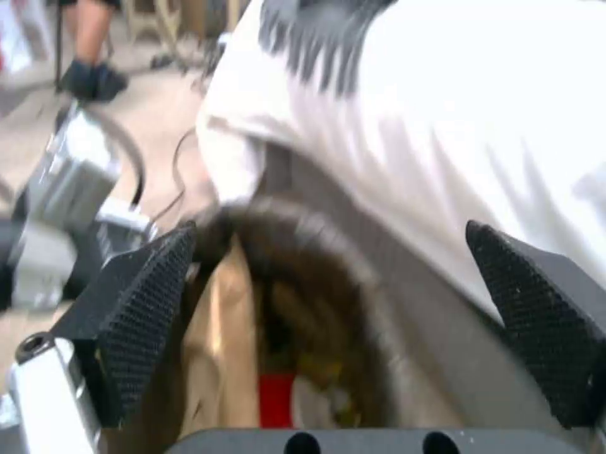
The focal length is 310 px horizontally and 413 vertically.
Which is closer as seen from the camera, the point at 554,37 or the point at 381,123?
the point at 554,37

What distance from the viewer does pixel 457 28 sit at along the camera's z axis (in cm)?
47.7

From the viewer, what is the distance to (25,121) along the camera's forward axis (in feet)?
4.899

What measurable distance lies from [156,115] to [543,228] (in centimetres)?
176.6

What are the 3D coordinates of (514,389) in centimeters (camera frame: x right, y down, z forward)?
(37.5, 22.1, 55.1)

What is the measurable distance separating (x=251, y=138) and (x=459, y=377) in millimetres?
813

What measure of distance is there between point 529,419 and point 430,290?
25.2 centimetres

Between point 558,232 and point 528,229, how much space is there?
3.4 cm

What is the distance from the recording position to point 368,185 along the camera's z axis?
672 millimetres

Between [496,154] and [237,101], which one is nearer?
[496,154]

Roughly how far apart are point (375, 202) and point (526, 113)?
12.34 inches

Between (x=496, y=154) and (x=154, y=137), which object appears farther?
(x=154, y=137)

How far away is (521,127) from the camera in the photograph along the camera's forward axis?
0.401 m

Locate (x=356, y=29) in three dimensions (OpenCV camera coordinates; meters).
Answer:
(0.105, -0.305, 0.636)

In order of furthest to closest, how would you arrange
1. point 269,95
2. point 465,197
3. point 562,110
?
1. point 269,95
2. point 465,197
3. point 562,110

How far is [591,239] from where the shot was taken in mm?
350

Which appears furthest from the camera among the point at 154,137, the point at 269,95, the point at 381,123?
the point at 154,137

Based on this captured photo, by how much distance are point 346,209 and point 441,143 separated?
0.495 metres

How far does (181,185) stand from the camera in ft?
4.097

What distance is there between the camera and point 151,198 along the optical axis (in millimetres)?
1173

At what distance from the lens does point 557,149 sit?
37.1 centimetres

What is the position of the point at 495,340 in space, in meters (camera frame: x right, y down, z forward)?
(0.355, 0.161, 0.572)

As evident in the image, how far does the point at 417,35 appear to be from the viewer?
0.526m
